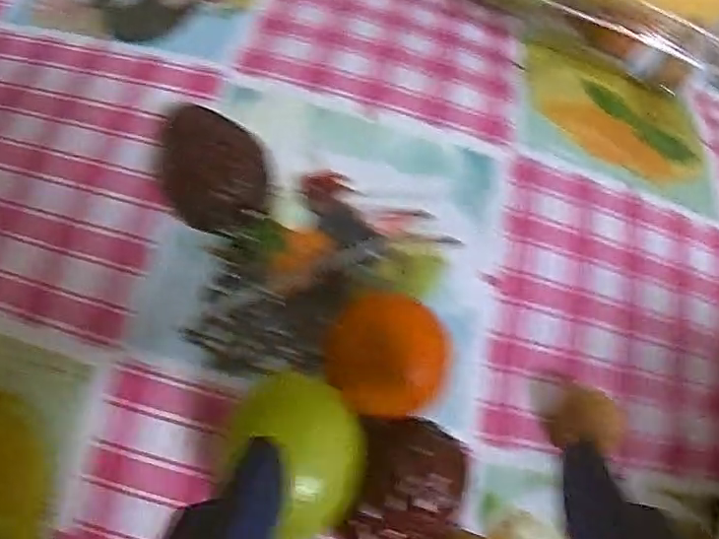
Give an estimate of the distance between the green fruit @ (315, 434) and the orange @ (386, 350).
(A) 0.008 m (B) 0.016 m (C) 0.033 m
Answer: (C) 0.033 m
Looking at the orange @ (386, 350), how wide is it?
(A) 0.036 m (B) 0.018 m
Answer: (A) 0.036 m
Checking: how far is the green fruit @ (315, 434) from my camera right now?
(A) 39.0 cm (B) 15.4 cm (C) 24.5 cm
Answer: (B) 15.4 cm
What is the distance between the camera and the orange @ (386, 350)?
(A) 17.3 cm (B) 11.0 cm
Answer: (A) 17.3 cm
